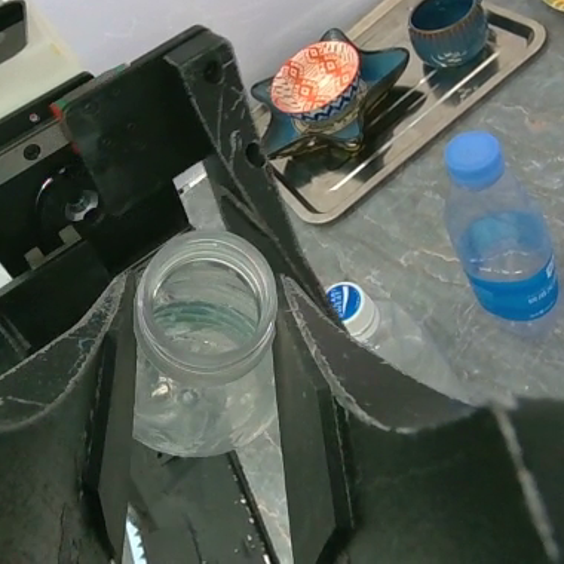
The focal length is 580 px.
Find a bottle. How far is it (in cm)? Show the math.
Pixel: (502, 241)
Edge pixels: (458, 254), (542, 216)
Size in the image = √((542 − 458)² + (254 − 216)²) = 92 px
Physical size ≈ 6.0 cm
Distance = focal length × physical size / size in the image = 580 × 6.0 / 92 = 37.8 cm
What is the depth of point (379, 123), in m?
0.705
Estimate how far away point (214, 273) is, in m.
0.153
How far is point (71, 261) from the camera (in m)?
0.219
